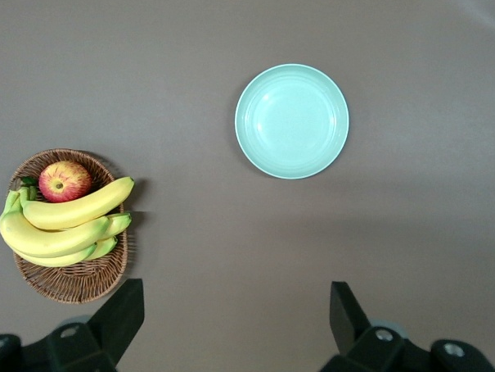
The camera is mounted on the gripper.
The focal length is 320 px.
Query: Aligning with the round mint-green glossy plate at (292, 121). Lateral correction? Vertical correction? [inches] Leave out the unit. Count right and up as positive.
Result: [2.8, 5.1]
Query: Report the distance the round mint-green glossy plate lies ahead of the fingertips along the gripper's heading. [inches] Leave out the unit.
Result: 16.5
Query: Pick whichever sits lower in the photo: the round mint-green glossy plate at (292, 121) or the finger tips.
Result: the finger tips
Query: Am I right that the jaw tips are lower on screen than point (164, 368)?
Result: no
